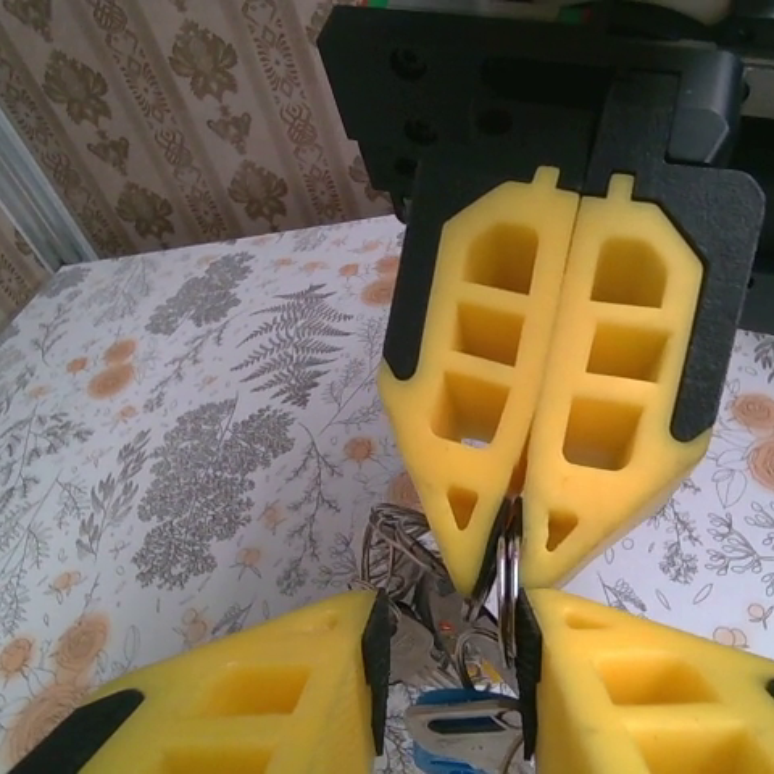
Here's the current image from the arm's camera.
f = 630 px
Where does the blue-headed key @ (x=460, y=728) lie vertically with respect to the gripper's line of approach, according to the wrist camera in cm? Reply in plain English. Estimate: 3.7 centimeters down.
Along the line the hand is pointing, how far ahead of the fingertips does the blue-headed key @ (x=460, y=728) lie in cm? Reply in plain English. About 0.9 centimeters.
